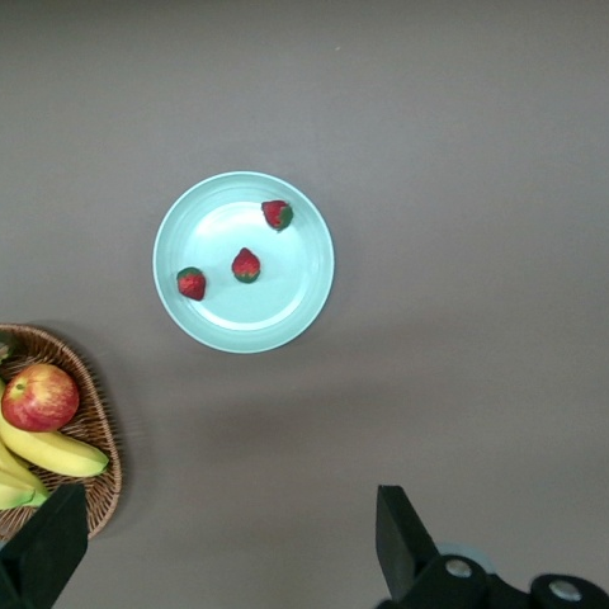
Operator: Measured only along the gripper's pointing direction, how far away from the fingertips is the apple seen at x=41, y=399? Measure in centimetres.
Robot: 34 centimetres
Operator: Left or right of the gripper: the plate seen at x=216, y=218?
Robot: left
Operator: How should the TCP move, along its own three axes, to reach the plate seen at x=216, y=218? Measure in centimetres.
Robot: left 4 centimetres, up 13 centimetres, forward 40 centimetres
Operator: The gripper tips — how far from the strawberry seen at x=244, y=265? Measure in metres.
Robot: 0.38 metres
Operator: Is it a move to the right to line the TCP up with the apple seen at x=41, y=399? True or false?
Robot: false
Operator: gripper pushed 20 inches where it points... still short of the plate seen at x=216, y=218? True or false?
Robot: false
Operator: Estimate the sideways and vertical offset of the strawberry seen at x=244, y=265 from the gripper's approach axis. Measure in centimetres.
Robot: left 1 centimetre / up 8 centimetres
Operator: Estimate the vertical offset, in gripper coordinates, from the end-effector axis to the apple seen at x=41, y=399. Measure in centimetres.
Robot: down 6 centimetres
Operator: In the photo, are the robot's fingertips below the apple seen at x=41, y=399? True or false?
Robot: true
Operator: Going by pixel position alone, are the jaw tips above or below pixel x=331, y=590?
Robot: above
